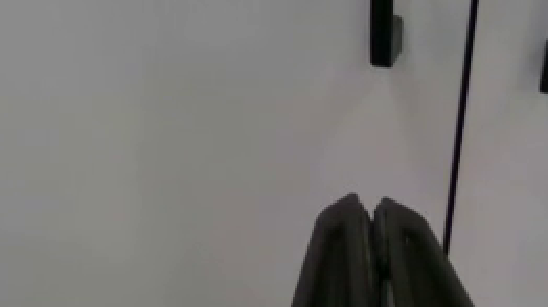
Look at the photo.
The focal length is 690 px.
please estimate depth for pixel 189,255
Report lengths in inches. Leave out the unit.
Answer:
18.9
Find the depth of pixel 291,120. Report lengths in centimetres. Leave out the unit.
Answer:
38.8
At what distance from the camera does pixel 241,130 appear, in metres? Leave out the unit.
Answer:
0.405
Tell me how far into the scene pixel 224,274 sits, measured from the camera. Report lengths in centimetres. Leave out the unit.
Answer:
47.7
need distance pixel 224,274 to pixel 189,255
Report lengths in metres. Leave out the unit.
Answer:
0.028
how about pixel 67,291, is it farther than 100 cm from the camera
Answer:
no
